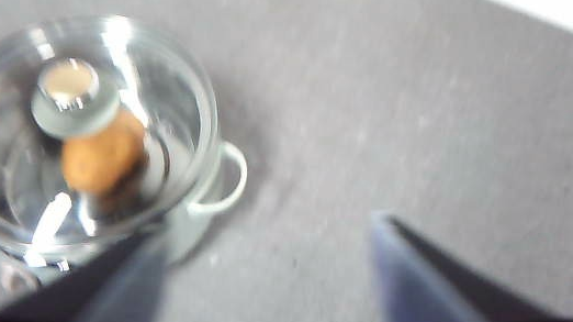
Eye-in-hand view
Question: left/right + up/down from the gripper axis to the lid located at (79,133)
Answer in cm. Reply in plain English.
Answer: Move 15.9 cm left and 8.1 cm down.

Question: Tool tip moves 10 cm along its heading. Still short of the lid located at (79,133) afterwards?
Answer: Yes

